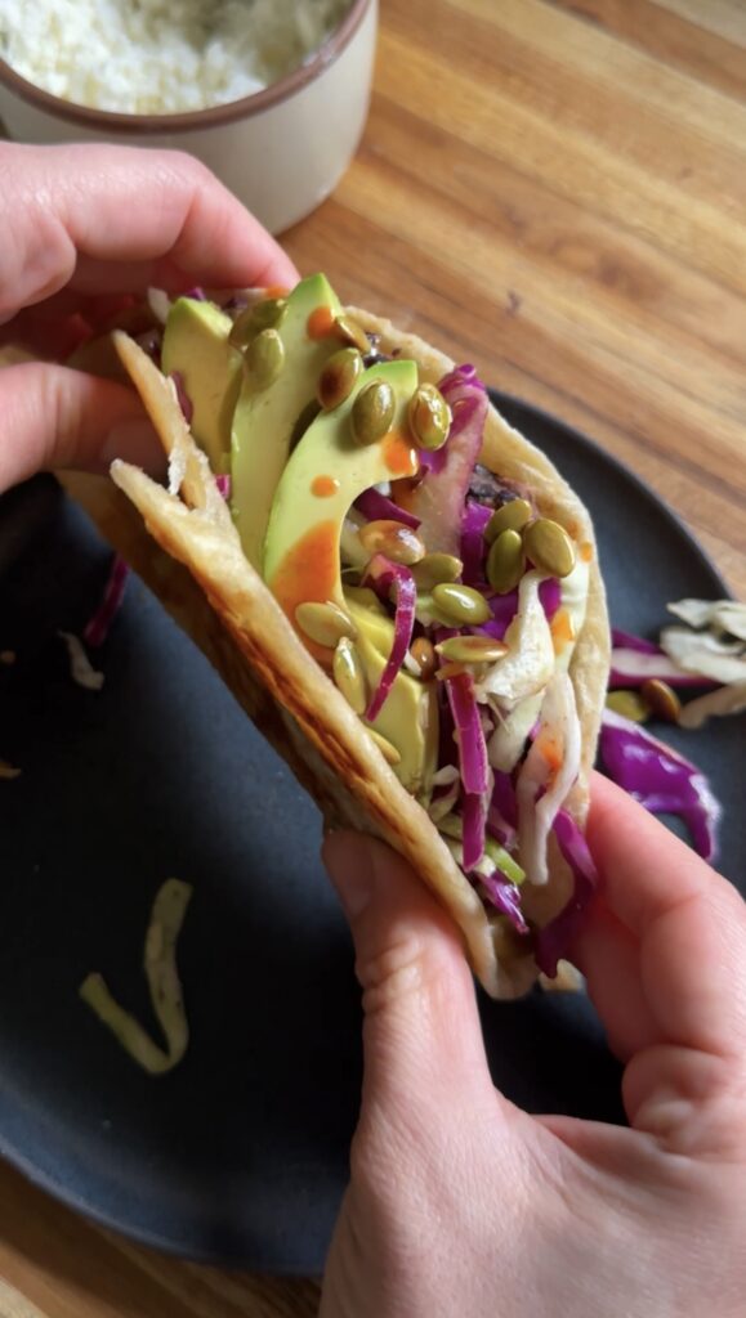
the shredded green cabbage at (156, 985) depth (from camera):
353 millimeters.
the folded tortilla at (299, 681) est. width:
68 millimeters.
longest extent of the pumpkin seed at (351, 675):
13 millimeters.
